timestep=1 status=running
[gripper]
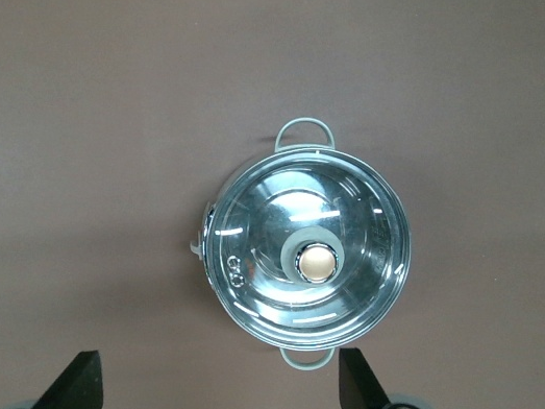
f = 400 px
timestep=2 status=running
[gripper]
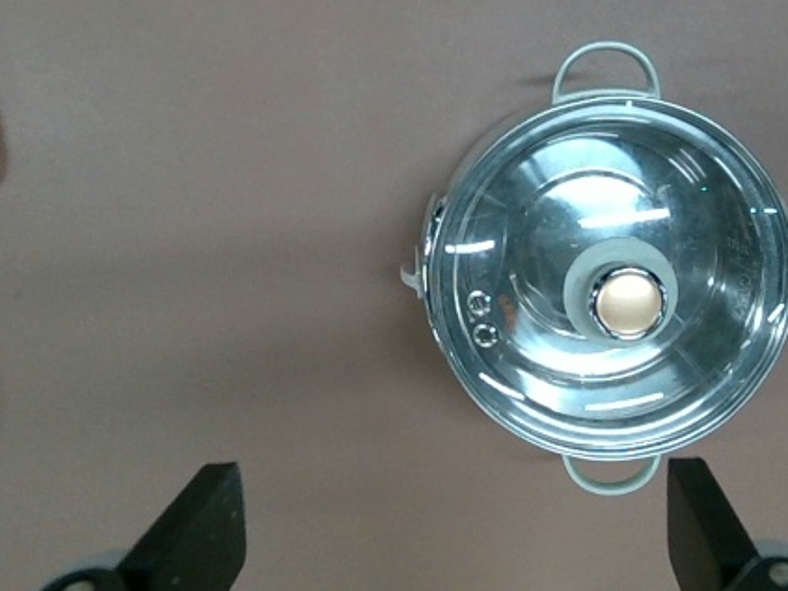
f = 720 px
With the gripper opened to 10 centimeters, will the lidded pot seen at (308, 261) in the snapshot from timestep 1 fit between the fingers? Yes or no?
no
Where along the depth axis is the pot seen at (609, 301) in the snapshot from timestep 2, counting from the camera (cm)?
roughly 41.3 centimeters
